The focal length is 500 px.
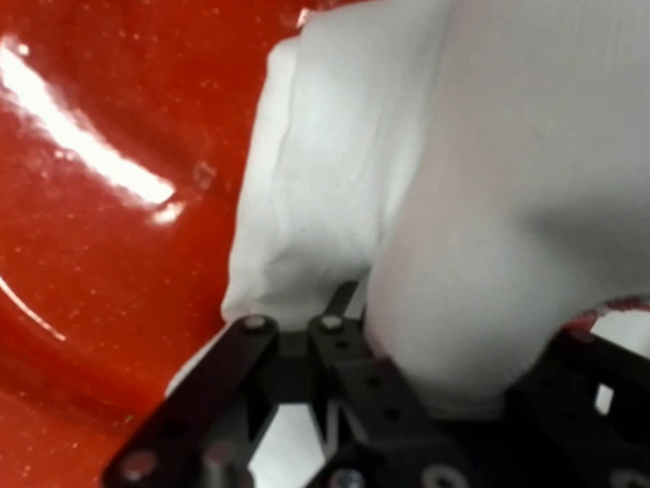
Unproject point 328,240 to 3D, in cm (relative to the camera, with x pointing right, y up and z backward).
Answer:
(0.1, 0.1, -14.7)

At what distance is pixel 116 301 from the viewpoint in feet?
0.559

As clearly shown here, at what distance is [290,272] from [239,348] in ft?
0.133

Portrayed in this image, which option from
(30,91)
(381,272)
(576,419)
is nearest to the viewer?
(576,419)

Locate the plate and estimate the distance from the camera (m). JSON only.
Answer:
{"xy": [78, 270], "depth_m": 0.166}

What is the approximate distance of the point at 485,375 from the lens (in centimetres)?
10.4

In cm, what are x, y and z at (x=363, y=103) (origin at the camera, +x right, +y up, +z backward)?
(1.0, 3.8, -13.4)

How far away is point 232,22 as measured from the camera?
148 millimetres

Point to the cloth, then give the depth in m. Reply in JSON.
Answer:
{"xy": [497, 155], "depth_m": 0.098}

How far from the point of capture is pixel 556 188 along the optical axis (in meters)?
0.090

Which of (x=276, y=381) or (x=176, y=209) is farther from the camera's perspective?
(x=176, y=209)

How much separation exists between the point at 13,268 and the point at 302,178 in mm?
103

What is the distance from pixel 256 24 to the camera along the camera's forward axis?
5.88 inches

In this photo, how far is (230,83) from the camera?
15.4 centimetres

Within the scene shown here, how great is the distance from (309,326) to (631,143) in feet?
0.262

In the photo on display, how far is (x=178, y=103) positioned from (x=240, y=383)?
9.4 cm

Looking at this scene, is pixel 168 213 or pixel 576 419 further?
pixel 168 213

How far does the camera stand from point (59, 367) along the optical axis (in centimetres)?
17.2

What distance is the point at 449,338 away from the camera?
0.104 metres
